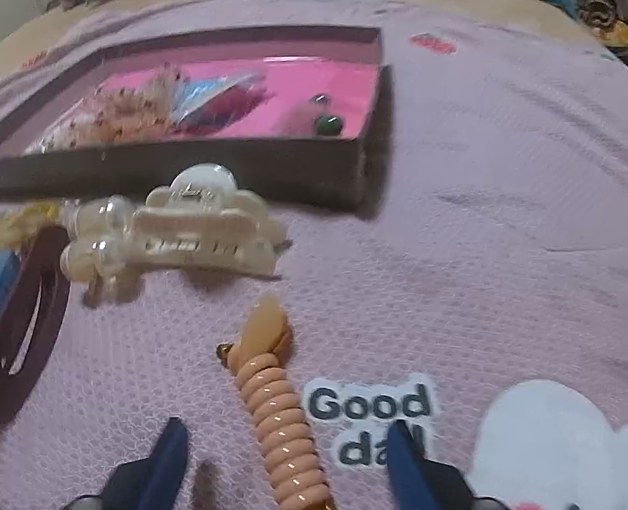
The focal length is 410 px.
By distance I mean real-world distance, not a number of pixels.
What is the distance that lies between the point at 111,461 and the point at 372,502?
93 millimetres

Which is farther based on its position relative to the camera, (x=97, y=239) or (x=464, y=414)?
(x=97, y=239)

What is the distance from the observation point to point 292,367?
0.147 metres

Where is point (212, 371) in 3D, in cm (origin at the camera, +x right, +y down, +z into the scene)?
(-3.8, 4.3, 14.6)

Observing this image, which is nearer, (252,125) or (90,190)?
(90,190)

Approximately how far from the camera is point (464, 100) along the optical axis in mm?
293

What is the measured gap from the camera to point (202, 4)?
22.46 inches

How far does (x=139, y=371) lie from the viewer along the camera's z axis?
0.146m

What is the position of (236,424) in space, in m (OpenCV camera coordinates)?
(-0.027, 0.058, 0.131)

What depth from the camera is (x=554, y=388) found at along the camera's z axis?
0.132 m

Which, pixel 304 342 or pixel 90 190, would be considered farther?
pixel 90 190

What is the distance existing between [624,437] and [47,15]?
1929mm

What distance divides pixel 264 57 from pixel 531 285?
1.050 ft

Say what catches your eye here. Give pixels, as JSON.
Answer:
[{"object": "orange spiral hair tie", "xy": [284, 428]}]

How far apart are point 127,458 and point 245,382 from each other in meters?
0.052

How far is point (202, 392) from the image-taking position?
0.140 metres

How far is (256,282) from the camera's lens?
175 millimetres

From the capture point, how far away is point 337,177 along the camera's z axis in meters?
0.196
